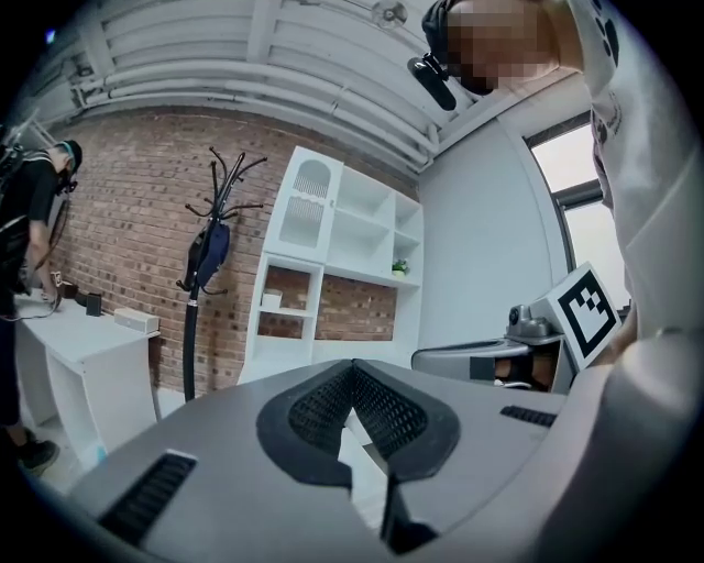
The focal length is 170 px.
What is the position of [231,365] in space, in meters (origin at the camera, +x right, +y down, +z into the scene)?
(-0.737, 0.544, 0.828)

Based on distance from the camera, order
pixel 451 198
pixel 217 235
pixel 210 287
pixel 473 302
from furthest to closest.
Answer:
pixel 451 198
pixel 473 302
pixel 210 287
pixel 217 235

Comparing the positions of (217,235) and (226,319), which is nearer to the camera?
(217,235)

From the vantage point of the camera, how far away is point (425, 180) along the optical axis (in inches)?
66.88

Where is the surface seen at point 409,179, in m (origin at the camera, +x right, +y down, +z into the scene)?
(0.693, -1.162, 1.744)

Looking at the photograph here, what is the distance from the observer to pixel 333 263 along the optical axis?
0.87 metres

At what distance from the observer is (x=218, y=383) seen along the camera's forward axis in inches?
30.30

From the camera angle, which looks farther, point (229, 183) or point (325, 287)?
point (325, 287)

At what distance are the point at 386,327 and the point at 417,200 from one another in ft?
4.69

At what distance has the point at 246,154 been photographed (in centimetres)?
97.8

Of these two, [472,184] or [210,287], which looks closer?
[210,287]

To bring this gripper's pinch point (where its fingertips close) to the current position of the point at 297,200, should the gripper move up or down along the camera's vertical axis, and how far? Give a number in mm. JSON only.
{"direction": "up", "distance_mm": 457}

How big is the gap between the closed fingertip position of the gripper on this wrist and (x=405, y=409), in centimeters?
5.5

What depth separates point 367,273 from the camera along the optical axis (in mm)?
956

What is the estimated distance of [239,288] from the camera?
0.91 meters

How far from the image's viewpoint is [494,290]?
953 millimetres

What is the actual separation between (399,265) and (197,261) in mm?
1216

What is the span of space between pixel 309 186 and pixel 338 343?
999 millimetres

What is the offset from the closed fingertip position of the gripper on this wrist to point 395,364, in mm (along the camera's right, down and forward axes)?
(272, 495, 852)

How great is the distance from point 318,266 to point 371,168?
1.28 metres

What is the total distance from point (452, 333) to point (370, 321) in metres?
0.68

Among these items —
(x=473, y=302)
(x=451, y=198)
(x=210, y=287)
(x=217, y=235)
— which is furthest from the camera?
(x=451, y=198)

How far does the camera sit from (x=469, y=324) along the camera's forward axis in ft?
3.52

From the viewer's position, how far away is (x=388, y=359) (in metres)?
1.06

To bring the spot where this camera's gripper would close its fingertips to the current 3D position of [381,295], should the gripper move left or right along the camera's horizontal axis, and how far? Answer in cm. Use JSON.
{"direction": "right", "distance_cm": 24.2}

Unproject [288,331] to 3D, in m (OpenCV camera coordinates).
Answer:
(-0.404, 0.349, 1.014)

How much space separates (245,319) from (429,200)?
1985 millimetres
